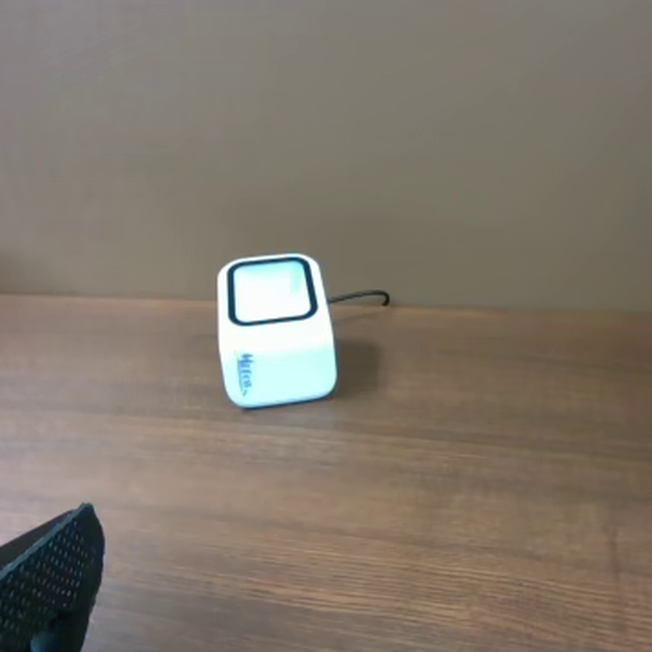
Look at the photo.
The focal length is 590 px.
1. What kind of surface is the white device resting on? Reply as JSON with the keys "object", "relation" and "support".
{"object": "white device", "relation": "on", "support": "brown wood-grain surface"}
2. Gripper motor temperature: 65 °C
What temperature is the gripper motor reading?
65 °C
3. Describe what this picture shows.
A white box-shaped device with a black-framed window and a black cable sits on a brown wood-grain surface in front of a plain wall, with part of a dark textured gripper finger at the lower left.
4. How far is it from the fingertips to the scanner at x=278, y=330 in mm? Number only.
371
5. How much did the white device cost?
Can't tell from the photo
